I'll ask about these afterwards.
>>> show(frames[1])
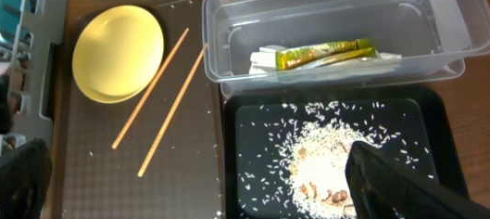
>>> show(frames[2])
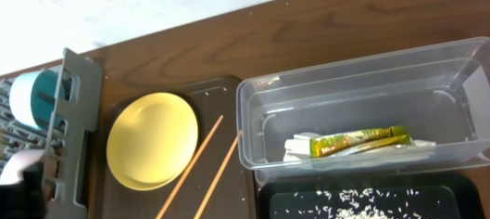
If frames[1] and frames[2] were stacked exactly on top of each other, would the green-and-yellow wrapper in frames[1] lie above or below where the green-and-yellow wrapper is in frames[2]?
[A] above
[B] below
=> [A] above
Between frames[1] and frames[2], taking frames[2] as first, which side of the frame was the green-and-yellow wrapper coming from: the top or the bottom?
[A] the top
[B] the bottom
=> [B] the bottom
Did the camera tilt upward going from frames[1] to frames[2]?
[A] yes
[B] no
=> [A] yes
